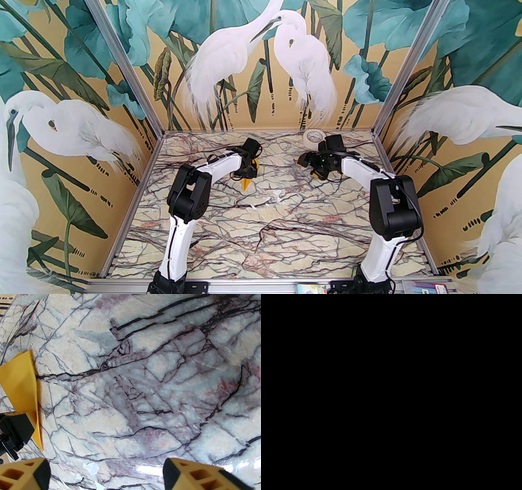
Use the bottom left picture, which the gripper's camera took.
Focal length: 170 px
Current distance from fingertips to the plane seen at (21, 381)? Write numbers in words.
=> Twenty-eight centimetres
